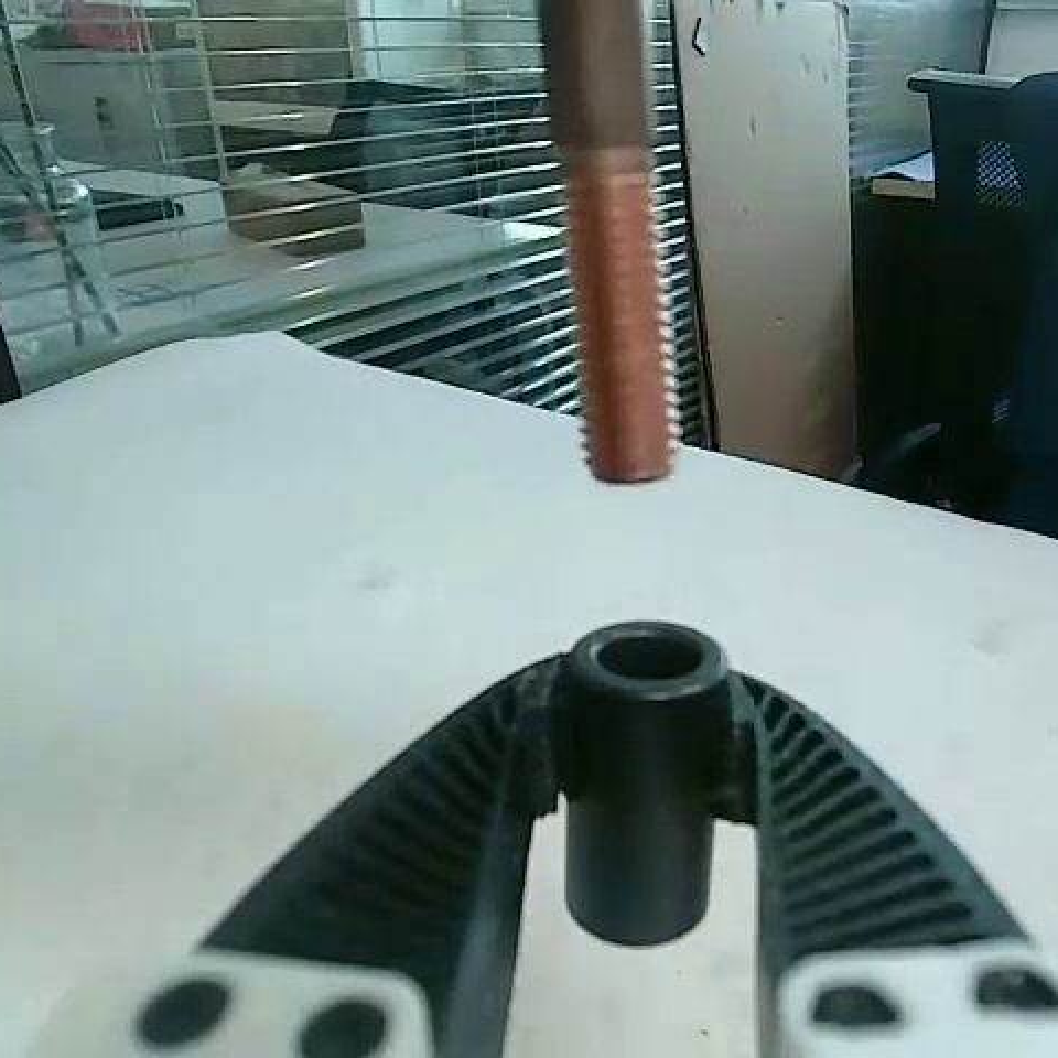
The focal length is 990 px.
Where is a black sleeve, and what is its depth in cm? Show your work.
Position in the image: (644, 792)
Opposite edges: (626, 945), (659, 625)
Size in the image = √((659 - 626)² + (945 - 625)²) = 322 px
Real size ≈ 4.2 cm
Depth = focal length × real size / size in the image = 990 × 4.2 / 322 = 12.9 cm
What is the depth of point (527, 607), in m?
0.405
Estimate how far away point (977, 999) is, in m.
0.076
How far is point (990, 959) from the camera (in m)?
0.079
